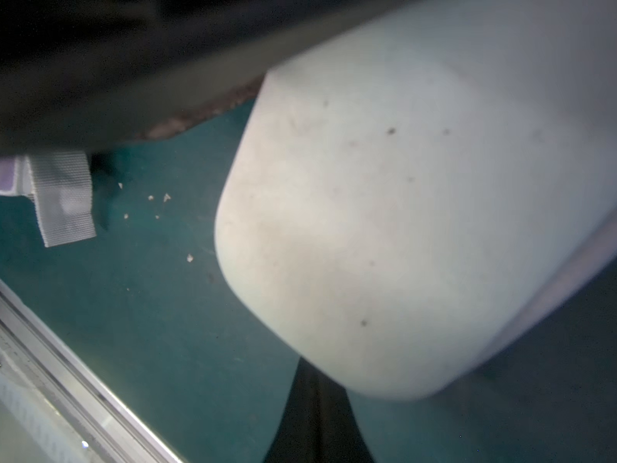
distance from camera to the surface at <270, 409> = 13.6 centimetres
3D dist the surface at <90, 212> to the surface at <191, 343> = 9.6 centimetres
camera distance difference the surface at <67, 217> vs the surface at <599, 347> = 5.8 centimetres
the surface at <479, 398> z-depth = 9.8 centimetres
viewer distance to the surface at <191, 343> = 14.8 centimetres
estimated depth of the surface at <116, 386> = 18.5 centimetres
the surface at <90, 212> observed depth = 15.7 centimetres
